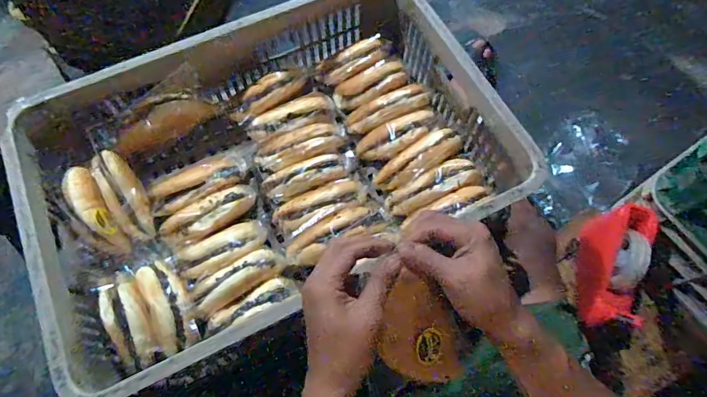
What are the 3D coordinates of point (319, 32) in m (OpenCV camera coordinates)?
(-0.056, -0.278, 0.739)

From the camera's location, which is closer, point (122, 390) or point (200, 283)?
point (122, 390)

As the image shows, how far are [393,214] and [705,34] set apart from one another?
0.72 metres

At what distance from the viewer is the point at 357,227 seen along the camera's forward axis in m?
0.58

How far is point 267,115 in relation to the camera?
67.0 centimetres

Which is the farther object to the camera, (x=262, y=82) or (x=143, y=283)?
(x=262, y=82)

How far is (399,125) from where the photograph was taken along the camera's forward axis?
2.194ft

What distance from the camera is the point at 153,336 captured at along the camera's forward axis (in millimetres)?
549

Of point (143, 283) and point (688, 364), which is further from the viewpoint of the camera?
point (688, 364)

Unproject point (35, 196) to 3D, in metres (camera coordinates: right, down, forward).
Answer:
(-0.399, -0.003, 0.555)

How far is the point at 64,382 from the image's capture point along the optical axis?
454 millimetres

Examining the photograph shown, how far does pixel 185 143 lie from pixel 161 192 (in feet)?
0.38

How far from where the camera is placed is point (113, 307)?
54.7 cm

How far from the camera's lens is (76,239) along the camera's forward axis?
0.60m

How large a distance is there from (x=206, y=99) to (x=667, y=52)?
95.1 centimetres

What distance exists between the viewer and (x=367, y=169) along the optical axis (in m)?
0.70

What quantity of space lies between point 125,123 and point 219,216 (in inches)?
8.32

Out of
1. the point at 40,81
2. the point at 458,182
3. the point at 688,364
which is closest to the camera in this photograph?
the point at 458,182

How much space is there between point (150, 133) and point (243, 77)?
0.569ft

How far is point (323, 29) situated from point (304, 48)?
1.72 inches

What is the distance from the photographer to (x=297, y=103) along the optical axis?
669 millimetres

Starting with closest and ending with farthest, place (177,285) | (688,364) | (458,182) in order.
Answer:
(177,285), (458,182), (688,364)

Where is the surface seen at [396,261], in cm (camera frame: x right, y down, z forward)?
(3.6, 5.3, 37.6)
